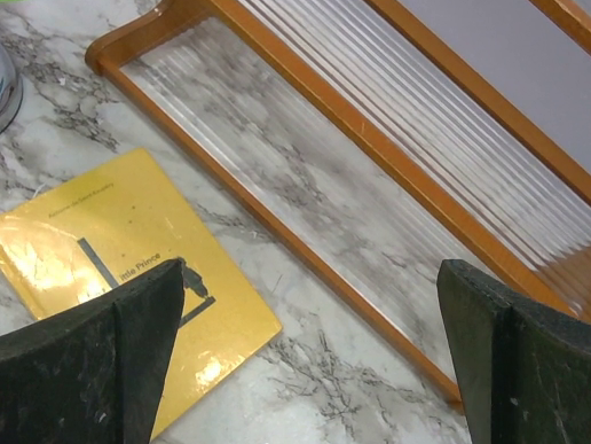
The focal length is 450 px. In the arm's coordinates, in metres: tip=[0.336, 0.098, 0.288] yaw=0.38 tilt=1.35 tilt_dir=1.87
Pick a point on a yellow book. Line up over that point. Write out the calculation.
Yellow book: pixel (84, 238)
Going straight down, the gripper lands at: (221, 366)
Offset right in the picture ≈ -0.121 m
Offset up in the picture ≈ 0.098 m
Picture right, in the arm's axes = (cos(yaw), sin(yaw)) = (cos(0.38), sin(0.38)) = (0.929, 0.371)
Picture up, in the arm's axes = (-sin(yaw), cos(yaw)) = (-0.371, 0.929)
Move = offset right × picture right + offset up × picture up = -0.121 × (0.929, 0.371) + 0.098 × (-0.371, 0.929) = (-0.149, 0.046) m
New position = tip + move = (0.336, 0.098) + (-0.149, 0.046) = (0.187, 0.144) m
Distance to move = √((-0.149)² + 0.046²) = 0.156 m
Already lined up (within 0.02 m)? 0.156 ≥ 0.02, so no
